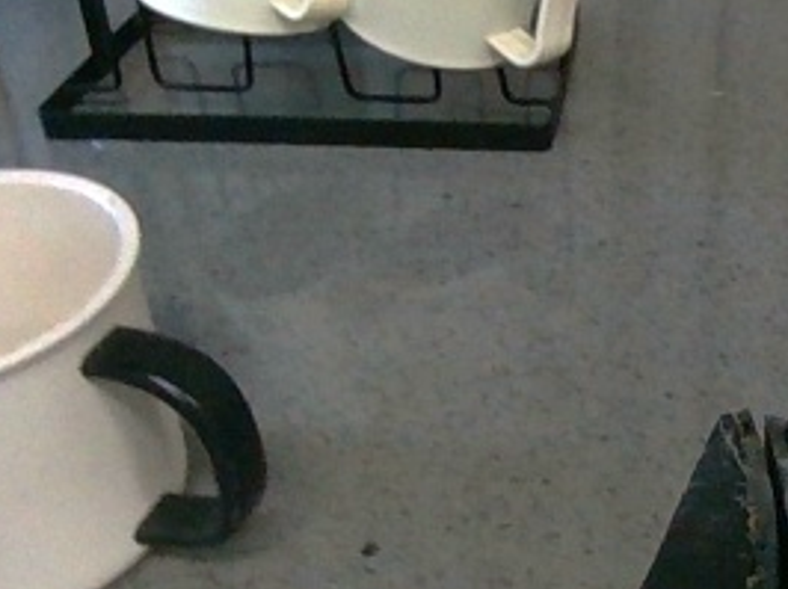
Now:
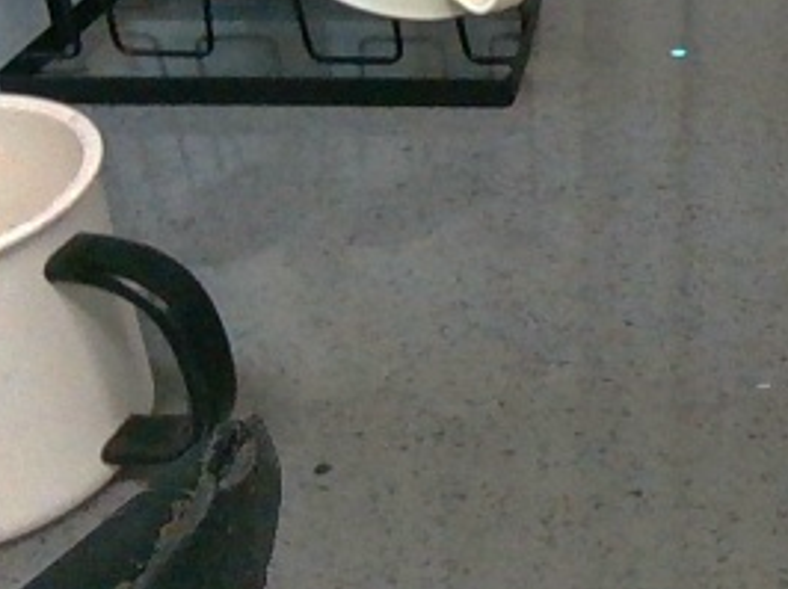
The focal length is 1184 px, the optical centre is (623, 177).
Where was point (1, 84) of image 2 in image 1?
[43, 122]
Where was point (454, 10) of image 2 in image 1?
[496, 59]
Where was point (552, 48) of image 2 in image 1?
[589, 86]
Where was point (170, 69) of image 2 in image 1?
[209, 105]
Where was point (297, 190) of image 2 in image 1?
[338, 240]
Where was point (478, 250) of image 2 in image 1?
[519, 310]
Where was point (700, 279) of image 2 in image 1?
[740, 347]
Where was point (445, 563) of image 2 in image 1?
out of view
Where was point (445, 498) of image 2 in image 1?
[491, 585]
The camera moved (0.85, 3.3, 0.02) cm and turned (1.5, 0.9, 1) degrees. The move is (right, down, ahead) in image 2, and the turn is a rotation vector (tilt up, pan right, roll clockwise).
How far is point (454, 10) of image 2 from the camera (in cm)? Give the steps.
Match in image 1: (496, 59)
Lens distortion: small
With the camera's turn undone = (496, 59) rotated by (-1.5, -0.9, -1) degrees = (476, 92)
Parallax in y = 92 - 10 = 82 px
Pixels from centre = 92 - 177 = -85 px
Depth = (focal length * move down - pixels from centre * move ahead) / parallax = (1184 * 3.3 - (-85) * 0.02) / 82 = (3907.2 - (-1.7)) / 82 = 3908.9 / 82 = 47.7 cm
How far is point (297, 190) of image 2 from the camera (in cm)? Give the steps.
Match in image 1: (338, 240)
Lens distortion: small
With the camera's turn undone = (338, 240) rotated by (-1.5, -0.9, -1) degrees = (319, 277)
Parallax in y = 277 - 190 = 87 px
Pixels from centre = 277 - 177 = 100 px
Depth = (focal length * move down - pixels from centre * move ahead) / parallax = (1184 * 3.3 - 100 * 0.02) / 87 = (3907.2 - 2) / 87 = 3905.2 / 87 = 44.9 cm
